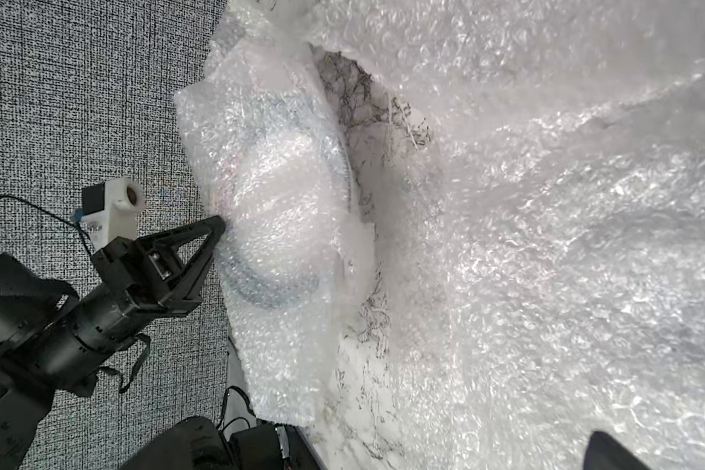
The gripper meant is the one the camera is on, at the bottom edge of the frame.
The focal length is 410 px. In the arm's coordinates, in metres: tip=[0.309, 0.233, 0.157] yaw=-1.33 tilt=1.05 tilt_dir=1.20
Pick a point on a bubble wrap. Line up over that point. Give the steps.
Bubble wrap: pixel (681, 262)
Where the gripper would land: (659, 365)
Gap right in the picture ~ 0.009 m
Gap up in the picture ~ 0.042 m
Picture right, in the arm's axes = (cos(yaw), sin(yaw)) = (cos(-1.33), sin(-1.33)) = (0.238, -0.971)
Picture up, in the arm's axes = (-sin(yaw), cos(yaw)) = (0.971, 0.238)
Move = gap right * picture right + gap up * picture up = 0.009 * (0.238, -0.971) + 0.042 * (0.971, 0.238) = (0.043, 0.001) m
New position = tip + move = (0.309, 0.233) + (0.043, 0.001) = (0.352, 0.234) m
Length of the move = sqrt(0.043**2 + 0.001**2) = 0.043 m
Already lined up (within 0.02 m)? 0.043 >= 0.02, so no
